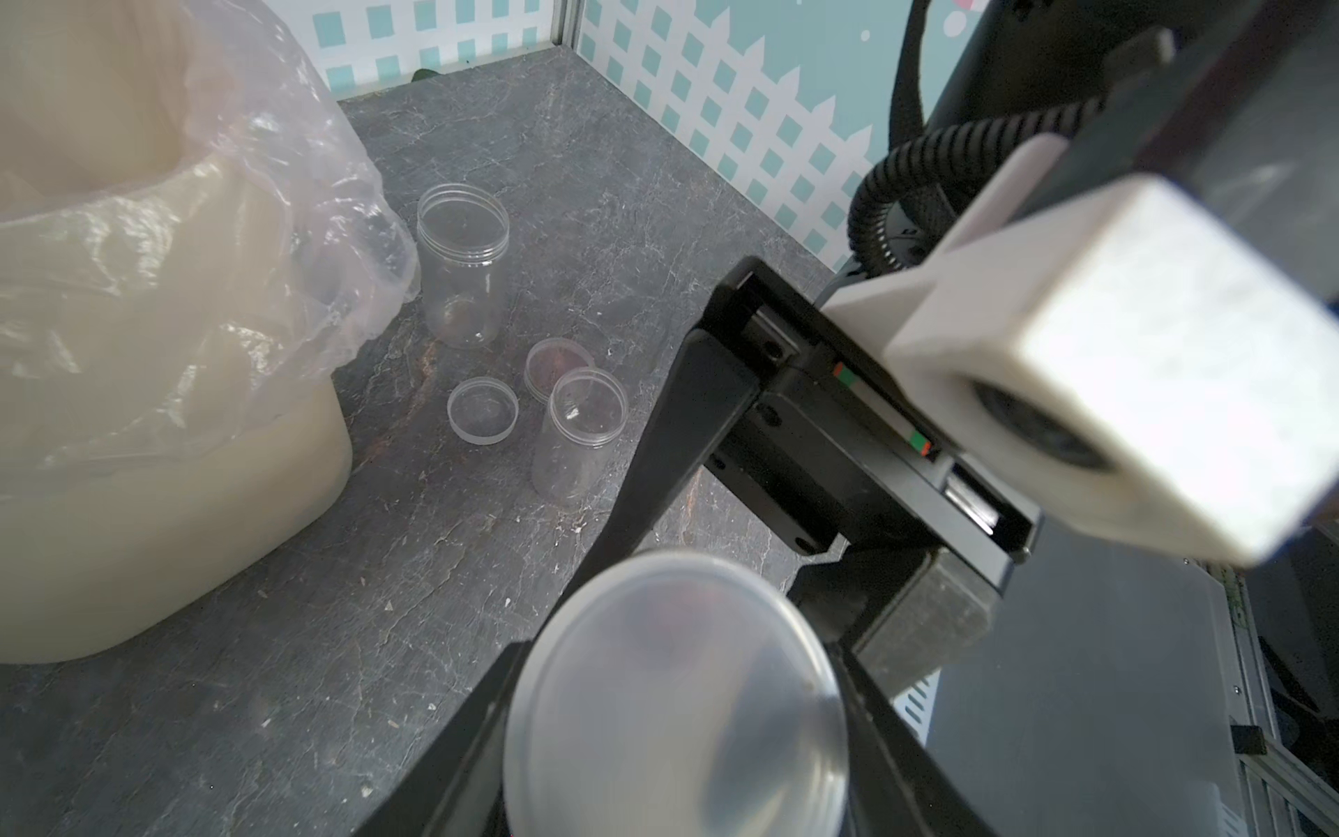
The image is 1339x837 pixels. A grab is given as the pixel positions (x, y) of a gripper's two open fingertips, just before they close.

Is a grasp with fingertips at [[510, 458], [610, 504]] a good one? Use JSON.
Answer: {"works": false, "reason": "misses"}

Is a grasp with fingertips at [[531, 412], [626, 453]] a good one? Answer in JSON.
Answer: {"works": true}

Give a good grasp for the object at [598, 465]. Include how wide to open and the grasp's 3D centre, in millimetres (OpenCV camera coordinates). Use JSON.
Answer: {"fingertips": [[534, 404], [630, 444]], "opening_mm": 73, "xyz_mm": [-67, 12, 338]}

